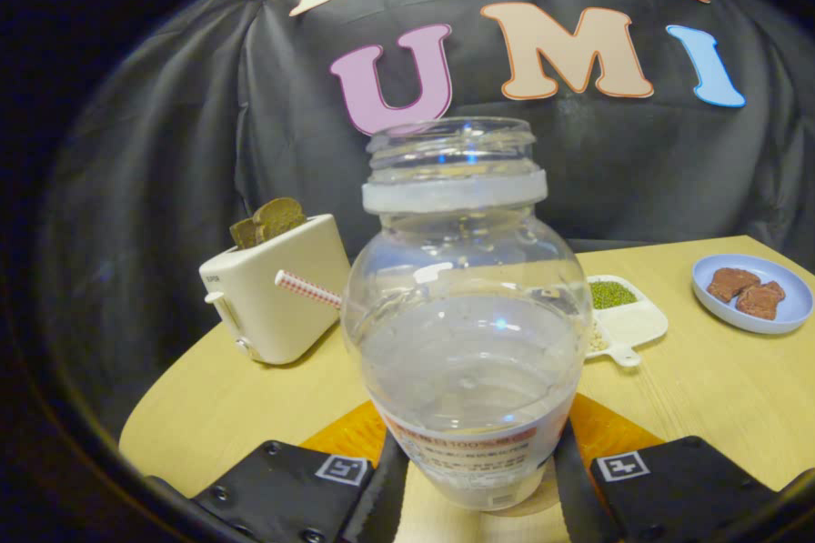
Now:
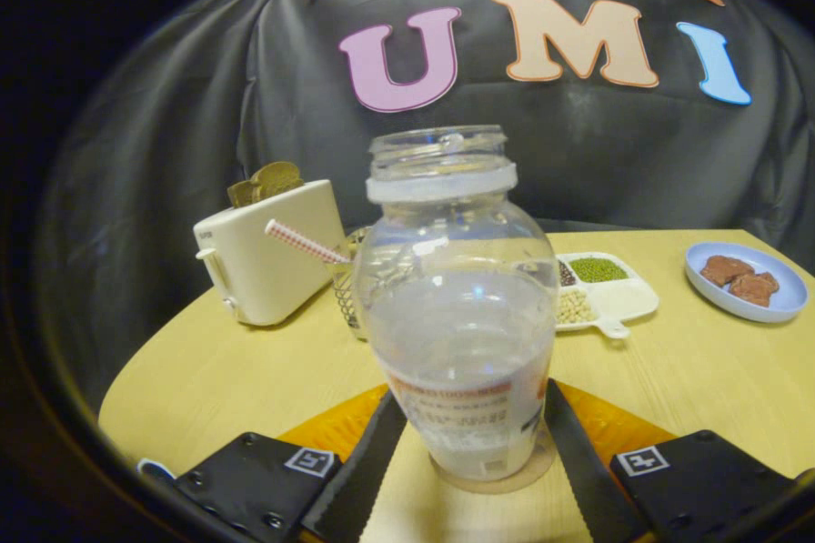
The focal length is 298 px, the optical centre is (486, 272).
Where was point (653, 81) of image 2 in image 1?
[648, 90]
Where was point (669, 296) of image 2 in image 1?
[677, 317]
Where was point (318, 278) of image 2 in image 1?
[328, 316]
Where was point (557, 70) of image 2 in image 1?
[552, 86]
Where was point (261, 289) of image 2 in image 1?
[273, 328]
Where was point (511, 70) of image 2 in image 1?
[506, 89]
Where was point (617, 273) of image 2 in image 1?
[626, 296]
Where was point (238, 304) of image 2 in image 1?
[251, 344]
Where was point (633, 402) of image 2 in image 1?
[647, 427]
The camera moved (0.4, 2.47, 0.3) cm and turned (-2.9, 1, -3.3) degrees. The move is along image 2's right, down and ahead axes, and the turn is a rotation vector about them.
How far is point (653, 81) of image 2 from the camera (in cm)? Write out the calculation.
Match in image 1: (648, 90)
Lens distortion: too large to triangulate
Estimated depth ≈ 43.1 cm
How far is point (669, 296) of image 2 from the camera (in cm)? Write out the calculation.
Match in image 1: (677, 317)
Lens distortion: too large to triangulate
Estimated depth ≈ 30.7 cm
